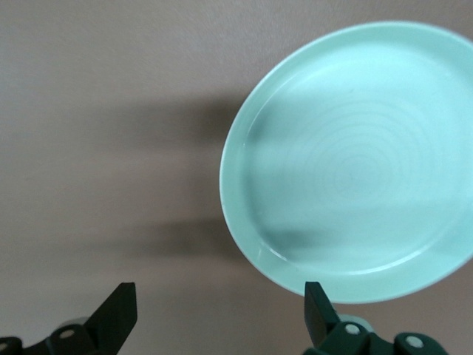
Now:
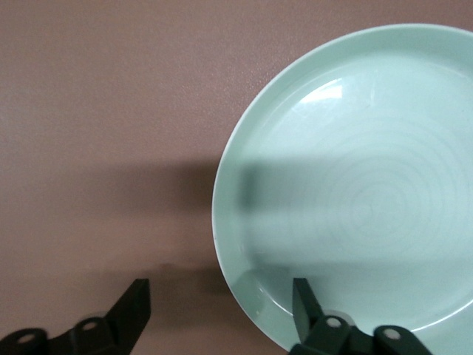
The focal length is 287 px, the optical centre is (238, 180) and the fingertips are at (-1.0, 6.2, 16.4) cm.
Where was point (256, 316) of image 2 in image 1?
[255, 261]
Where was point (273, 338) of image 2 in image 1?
[269, 277]
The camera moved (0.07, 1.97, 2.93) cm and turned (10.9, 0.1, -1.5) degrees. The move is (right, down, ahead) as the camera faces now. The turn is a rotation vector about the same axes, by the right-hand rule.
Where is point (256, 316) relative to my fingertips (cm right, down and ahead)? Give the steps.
Match in image 1: (255, 261)
Lens distortion: small, but the point shifts too little to triangulate reliably
Estimated depth ≈ 16.4 cm
Right of the camera = (x − centre x) × depth ÷ focal length = (256 − 238) × 16.4 ÷ 287 = 1.0 cm
Down from the camera = (y − centre y) × depth ÷ focal length = (316 − 180) × 16.4 ÷ 287 = 7.8 cm
Offset = (right, down, depth) − fingertips = (1.0, 7.8, 16.4) − (-1.0, 6.2, 16.4) = (2.0, 1.6, 0.0) cm
Between the fingers? maybe
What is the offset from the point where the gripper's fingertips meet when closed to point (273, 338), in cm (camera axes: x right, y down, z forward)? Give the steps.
Match in image 1: (269, 277)
Lens distortion: small
With the camera's turn undone = (269, 277) rotated by (-10.9, -0.1, 1.5) degrees = (268, 344)
Shift in y = 344 − 338 = 6 px, too small to triangulate
Estimated depth ≈ 16.6 cm
Right of the camera = (x − centre x) × depth ÷ focal length = (273 − 238) × 16.6 ÷ 287 = 2.0 cm
Down from the camera = (y − centre y) × depth ÷ focal length = (338 − 180) × 16.6 ÷ 287 = 9.1 cm
Offset = (right, down, depth) − fingertips = (2.0, 9.1, 16.6) − (-1.0, 6.2, 16.4) = (3.0, 2.9, 0.2) cm
Between the fingers? no
